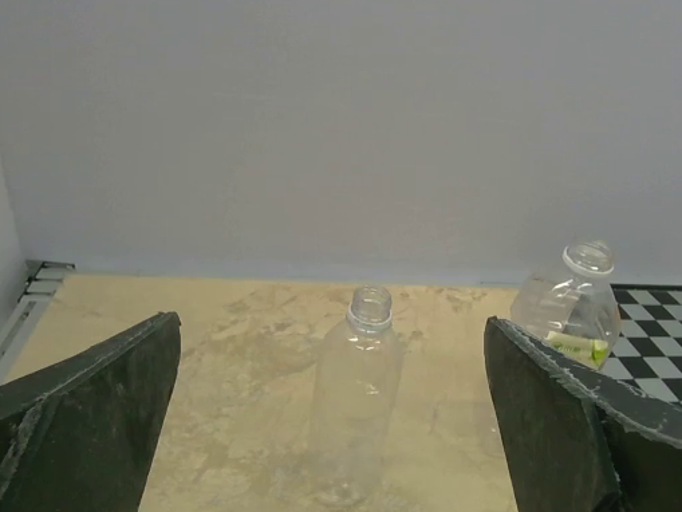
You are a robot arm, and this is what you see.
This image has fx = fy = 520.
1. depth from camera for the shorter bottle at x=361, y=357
36.5 cm
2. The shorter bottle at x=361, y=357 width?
6.0 cm
